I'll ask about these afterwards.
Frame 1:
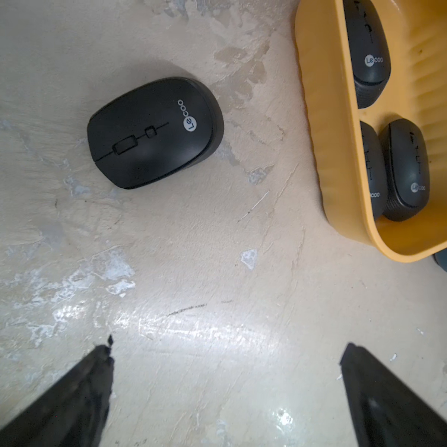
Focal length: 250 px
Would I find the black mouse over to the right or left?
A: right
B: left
A: right
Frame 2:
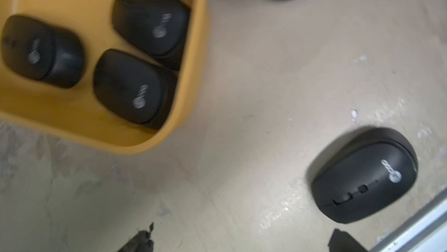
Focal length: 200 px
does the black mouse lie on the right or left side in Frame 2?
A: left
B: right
B: right
